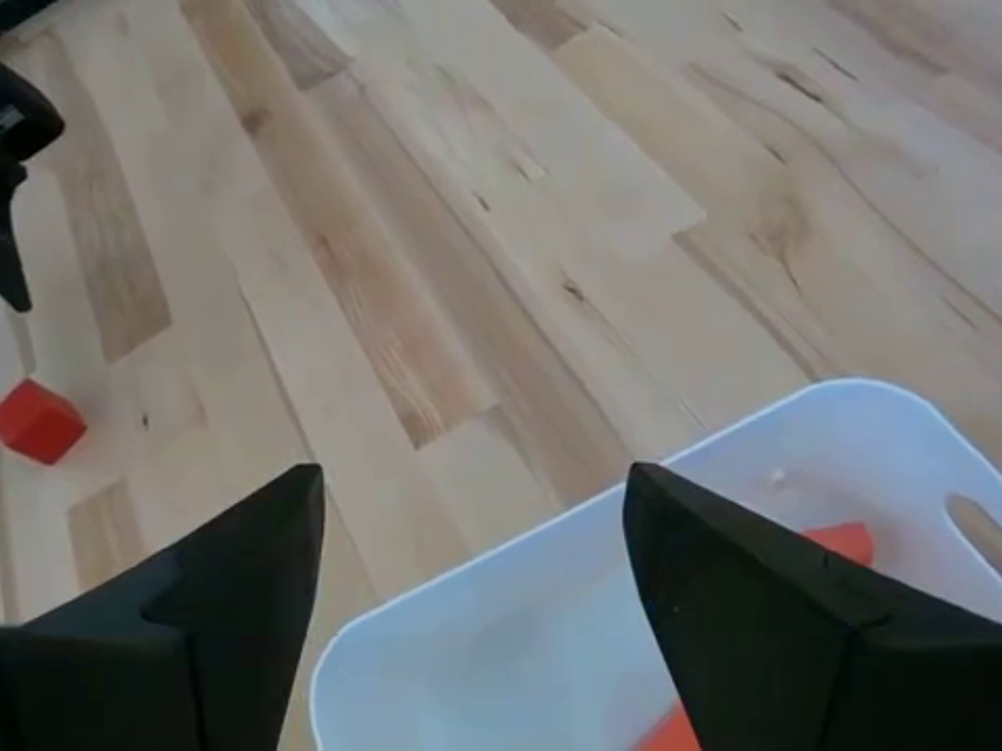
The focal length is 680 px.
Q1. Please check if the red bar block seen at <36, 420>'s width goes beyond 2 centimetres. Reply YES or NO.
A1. YES

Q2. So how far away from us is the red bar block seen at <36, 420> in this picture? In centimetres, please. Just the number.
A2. 34.9

